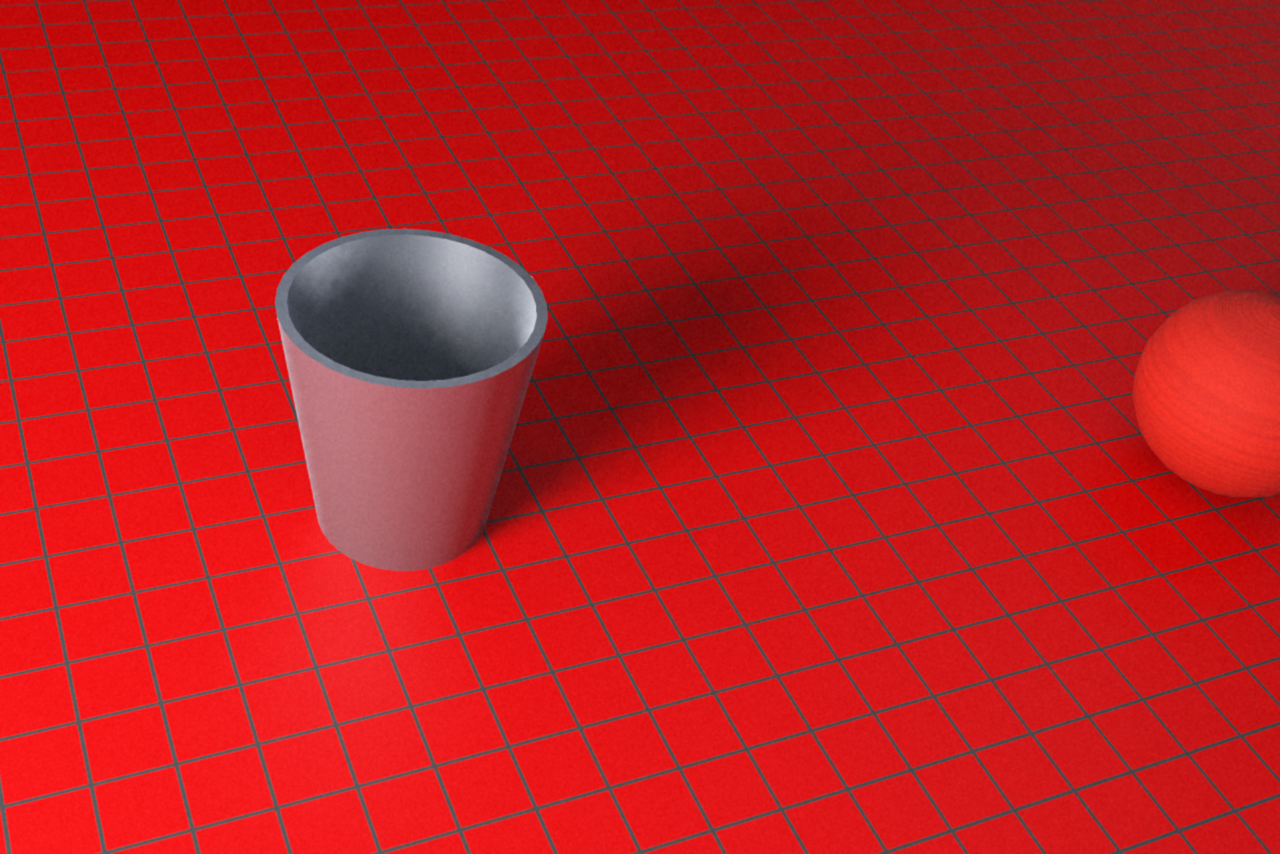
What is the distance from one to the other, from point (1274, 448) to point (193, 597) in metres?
0.326

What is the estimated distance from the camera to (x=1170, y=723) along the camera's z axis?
0.420 m

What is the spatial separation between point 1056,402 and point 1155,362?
5.1 cm

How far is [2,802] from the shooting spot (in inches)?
13.76

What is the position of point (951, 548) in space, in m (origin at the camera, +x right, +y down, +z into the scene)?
(0.097, 0.038, 0.463)

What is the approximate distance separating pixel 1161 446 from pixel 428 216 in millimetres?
275

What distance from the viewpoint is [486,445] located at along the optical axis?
1.303 feet

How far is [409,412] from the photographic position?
374 mm

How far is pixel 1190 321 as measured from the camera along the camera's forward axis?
0.480 metres

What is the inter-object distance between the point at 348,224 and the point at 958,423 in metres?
0.233

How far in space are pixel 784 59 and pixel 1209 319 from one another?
29.5cm

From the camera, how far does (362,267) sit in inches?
16.44

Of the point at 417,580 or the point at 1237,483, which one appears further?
the point at 1237,483

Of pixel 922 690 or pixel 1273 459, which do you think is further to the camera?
pixel 1273 459

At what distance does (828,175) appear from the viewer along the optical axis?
63.0 cm

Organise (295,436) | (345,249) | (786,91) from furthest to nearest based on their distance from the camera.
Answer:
1. (786,91)
2. (295,436)
3. (345,249)

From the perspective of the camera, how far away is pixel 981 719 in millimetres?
411

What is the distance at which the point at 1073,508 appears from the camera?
486mm

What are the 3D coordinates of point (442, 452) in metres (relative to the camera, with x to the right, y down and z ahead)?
(-0.051, 0.007, 0.388)

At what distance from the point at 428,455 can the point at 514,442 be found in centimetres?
8.6

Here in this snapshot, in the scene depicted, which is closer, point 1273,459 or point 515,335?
point 515,335

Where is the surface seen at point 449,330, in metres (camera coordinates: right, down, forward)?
(-0.055, -0.028, 0.433)

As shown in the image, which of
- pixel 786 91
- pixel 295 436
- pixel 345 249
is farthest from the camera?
pixel 786 91
